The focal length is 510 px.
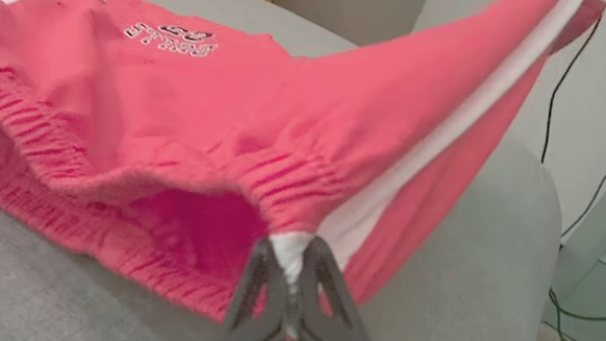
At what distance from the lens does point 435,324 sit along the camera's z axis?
0.242 metres

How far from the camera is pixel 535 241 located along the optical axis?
363 millimetres

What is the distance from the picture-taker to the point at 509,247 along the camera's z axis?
0.337 metres

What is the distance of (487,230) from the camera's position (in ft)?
1.128

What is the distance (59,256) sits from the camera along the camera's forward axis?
0.592 ft

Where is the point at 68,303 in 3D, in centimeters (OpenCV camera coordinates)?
(-7.9, 4.5, 16.7)

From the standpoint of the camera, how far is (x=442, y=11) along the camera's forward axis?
38.95 inches

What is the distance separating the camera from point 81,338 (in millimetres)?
159

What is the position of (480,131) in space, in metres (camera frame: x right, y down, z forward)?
(0.060, -0.013, 0.175)

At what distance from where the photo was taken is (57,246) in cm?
18.3

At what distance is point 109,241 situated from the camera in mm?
168
